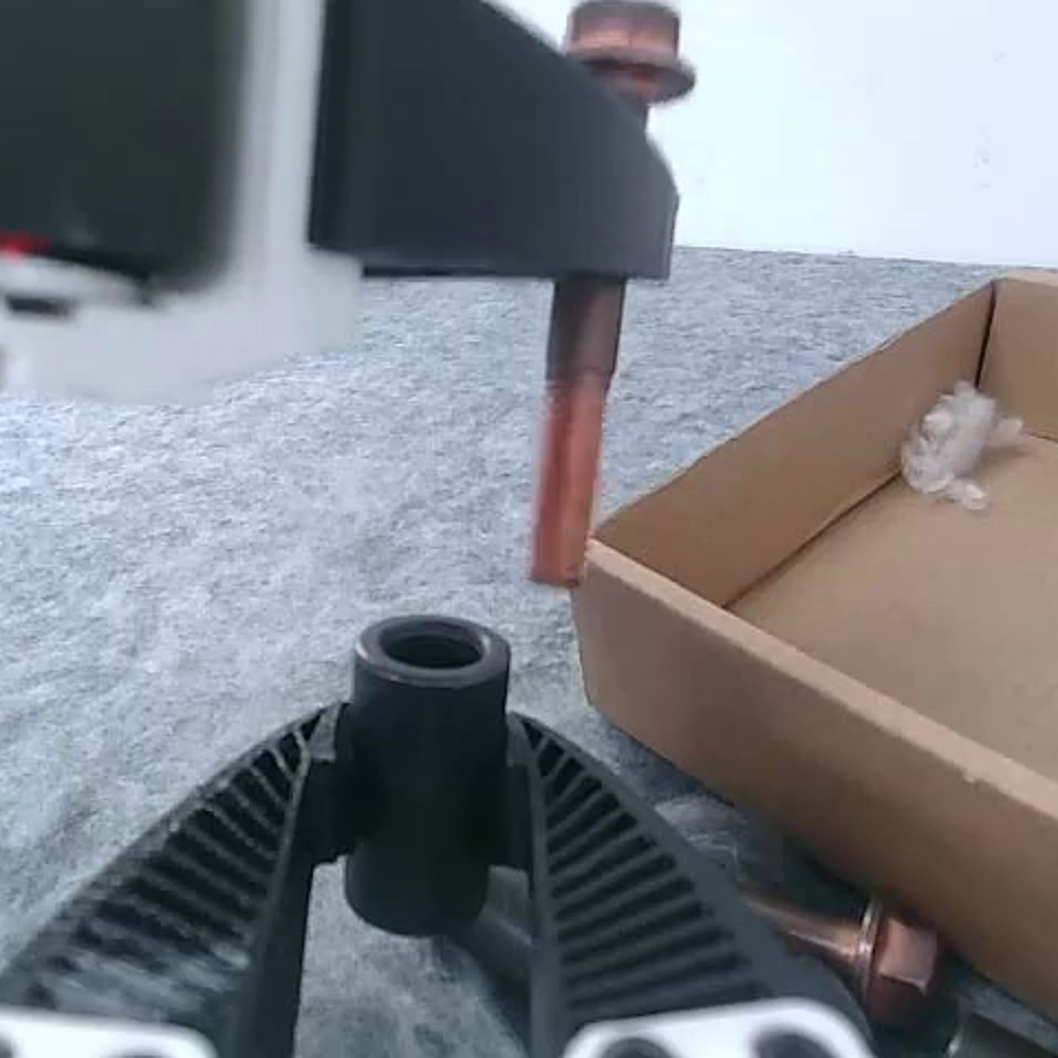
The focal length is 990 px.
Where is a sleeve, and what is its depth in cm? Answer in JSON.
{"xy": [428, 794], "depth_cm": 11.4}
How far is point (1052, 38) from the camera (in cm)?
36.3
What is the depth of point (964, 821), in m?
0.130
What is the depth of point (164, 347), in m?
0.071
